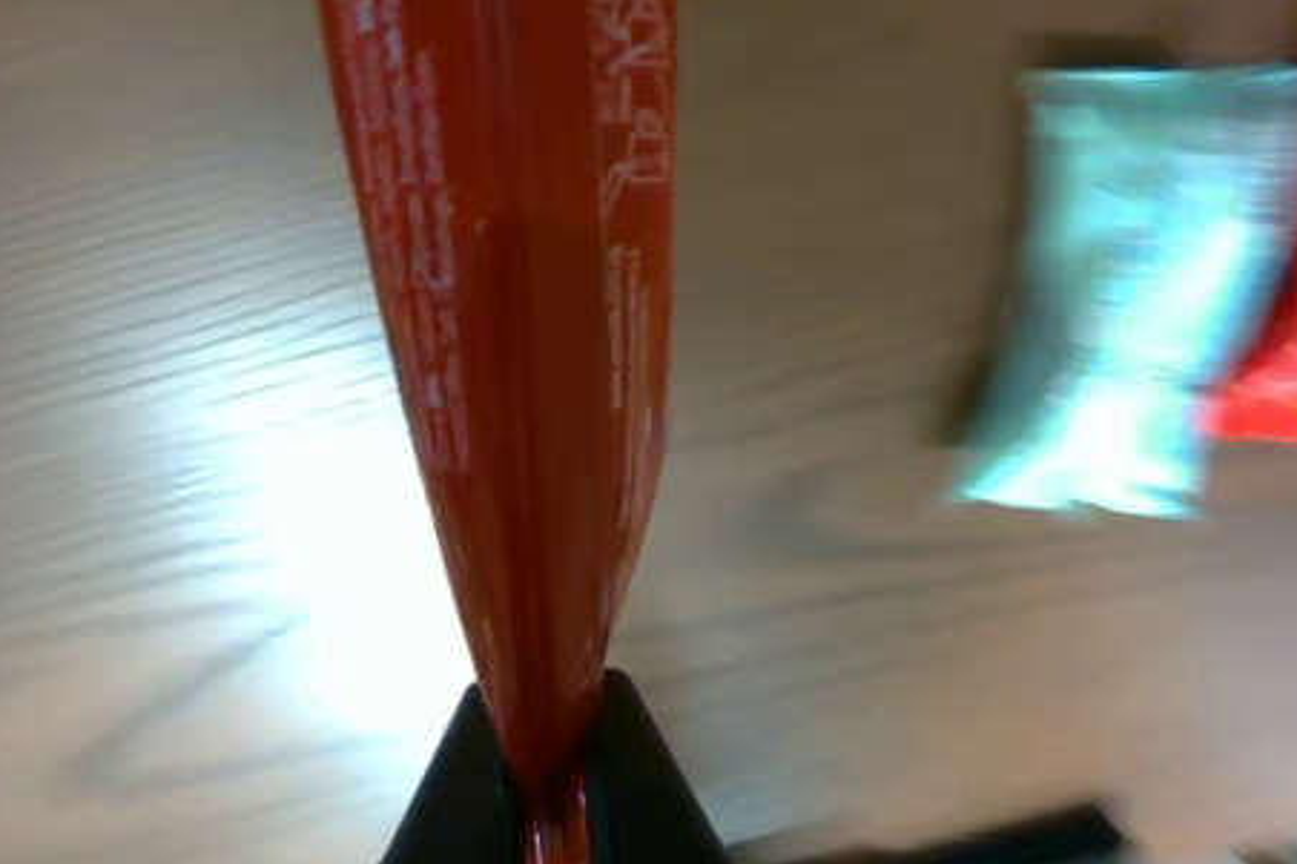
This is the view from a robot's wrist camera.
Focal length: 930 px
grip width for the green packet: 2.6 inches
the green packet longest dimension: 4.9 inches
